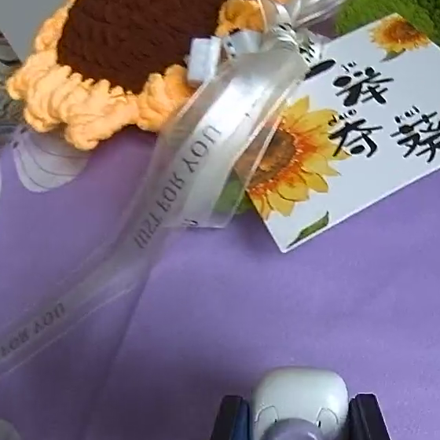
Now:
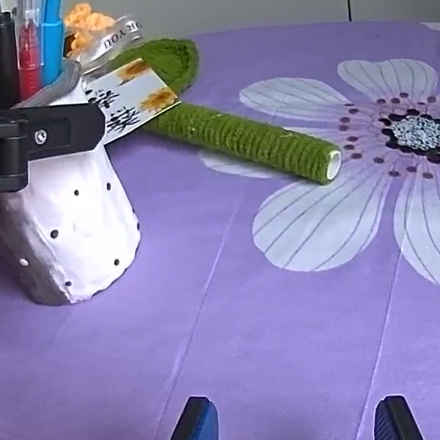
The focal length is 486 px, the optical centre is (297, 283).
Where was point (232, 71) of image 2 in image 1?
out of view
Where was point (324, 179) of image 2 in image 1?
out of view
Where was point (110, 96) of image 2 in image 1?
[376, 79]
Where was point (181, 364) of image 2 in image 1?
out of view
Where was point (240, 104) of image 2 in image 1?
out of view
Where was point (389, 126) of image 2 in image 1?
out of view
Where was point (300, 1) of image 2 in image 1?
out of view
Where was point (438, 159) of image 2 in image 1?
out of view
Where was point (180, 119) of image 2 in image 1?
out of view
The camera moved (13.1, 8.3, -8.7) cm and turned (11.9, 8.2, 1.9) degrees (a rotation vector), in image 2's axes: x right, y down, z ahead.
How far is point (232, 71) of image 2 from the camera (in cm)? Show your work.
Same point in image 1: out of view, so can't triangulate
Depth by eye ≈ 36.8 cm
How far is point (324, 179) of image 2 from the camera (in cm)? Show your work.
Same point in image 1: out of view, so can't triangulate
Depth by eye ≈ 24.7 cm
